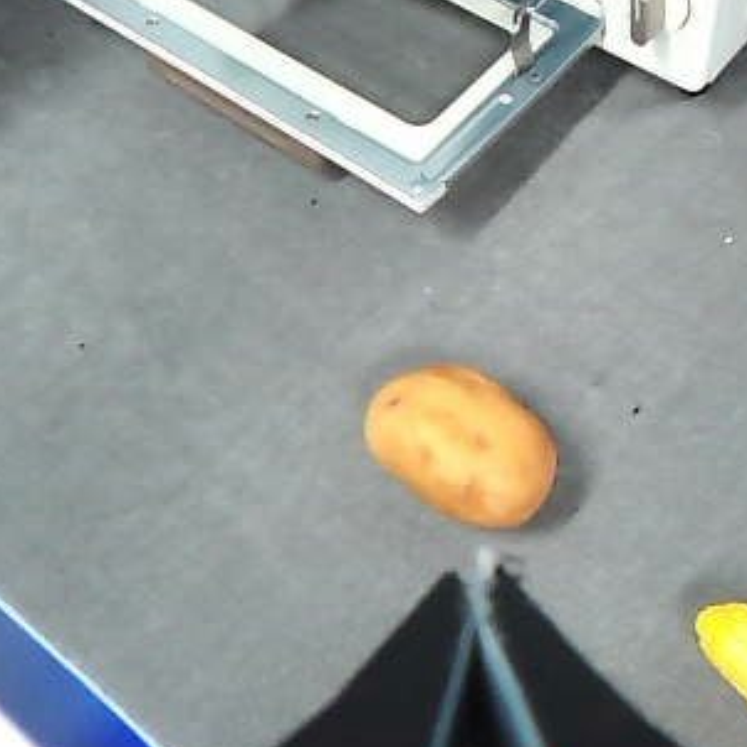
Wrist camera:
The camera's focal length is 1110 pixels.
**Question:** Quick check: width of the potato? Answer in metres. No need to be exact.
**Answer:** It's about 0.06 m across.

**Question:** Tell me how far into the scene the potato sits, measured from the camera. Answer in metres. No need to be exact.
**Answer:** I'd say 0.48 m.

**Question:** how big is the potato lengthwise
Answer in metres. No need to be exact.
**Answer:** 0.09 m or so.

